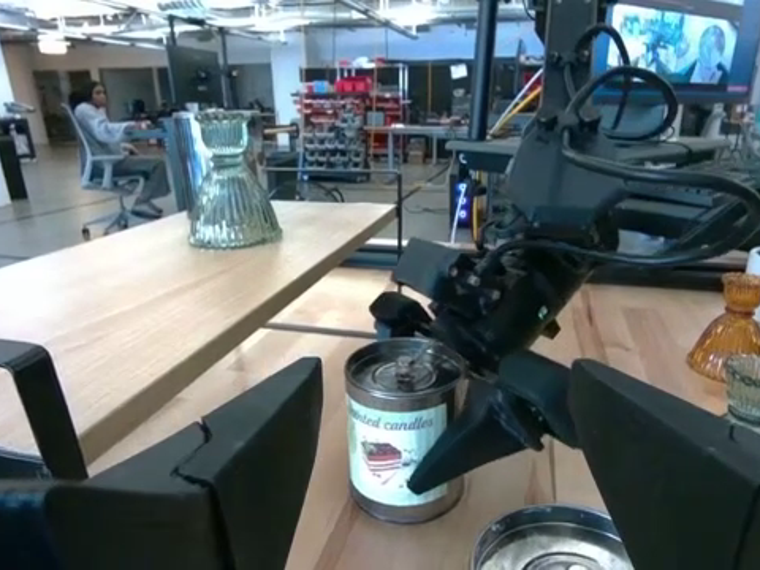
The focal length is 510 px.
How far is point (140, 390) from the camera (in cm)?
20.4
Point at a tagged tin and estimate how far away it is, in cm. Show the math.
Position in the image: (402, 371)
Edges: (404, 339), (404, 521)
Apparent size = 521 - 339 = 182 px
True size ≈ 10.5 cm
Depth = focal length × true size / apparent size = 510 × 10.5 / 182 = 29.4 cm
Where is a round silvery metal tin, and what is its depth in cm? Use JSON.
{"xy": [550, 537], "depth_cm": 23.5}
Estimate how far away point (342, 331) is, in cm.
54.3
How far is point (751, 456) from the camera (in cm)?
6.4
